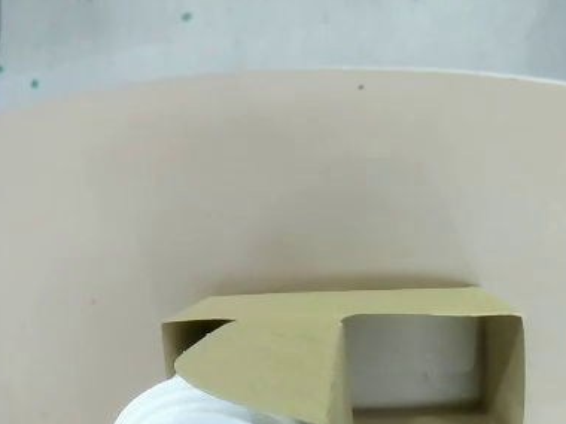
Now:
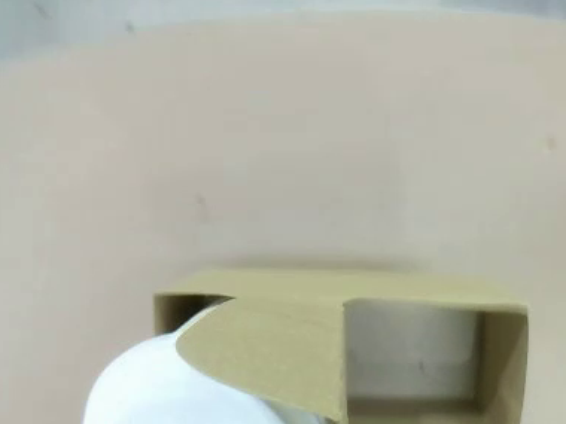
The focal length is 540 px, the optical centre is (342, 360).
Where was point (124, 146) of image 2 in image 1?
[269, 250]
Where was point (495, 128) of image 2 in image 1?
out of view
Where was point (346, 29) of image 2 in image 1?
out of view
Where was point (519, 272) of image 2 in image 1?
out of view
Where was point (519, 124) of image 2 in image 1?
out of view
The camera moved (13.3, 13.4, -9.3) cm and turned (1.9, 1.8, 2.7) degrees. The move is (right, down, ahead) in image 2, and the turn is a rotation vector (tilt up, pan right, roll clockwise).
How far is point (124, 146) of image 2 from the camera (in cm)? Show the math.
In image 1: (269, 250)
Lens distortion: too large to triangulate
Estimated depth ≈ 42.6 cm
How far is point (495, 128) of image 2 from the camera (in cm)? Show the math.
In image 1: out of view, so can't triangulate
Estimated depth ≈ 43.3 cm
